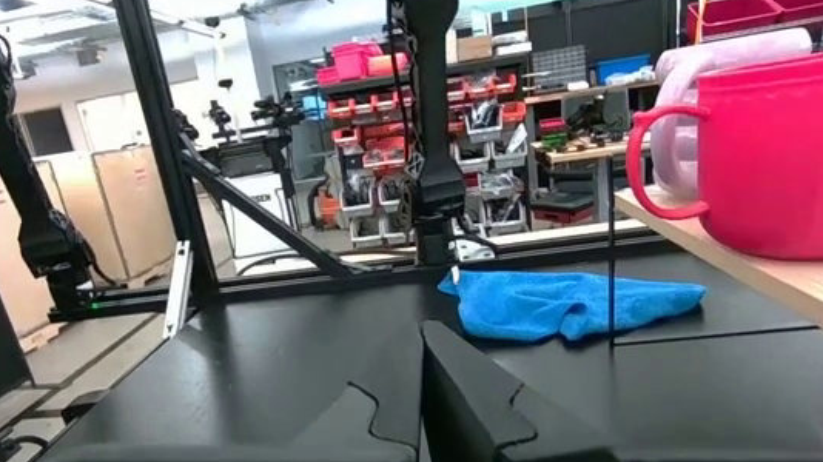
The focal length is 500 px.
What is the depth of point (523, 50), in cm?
216.8
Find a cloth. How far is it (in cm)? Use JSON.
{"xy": [518, 305], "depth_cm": 56.6}
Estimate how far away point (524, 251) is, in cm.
75.0
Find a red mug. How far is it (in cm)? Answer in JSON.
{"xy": [775, 113], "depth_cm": 22.1}
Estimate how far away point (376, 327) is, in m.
0.609
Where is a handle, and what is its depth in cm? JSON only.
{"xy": [646, 117], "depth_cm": 25.8}
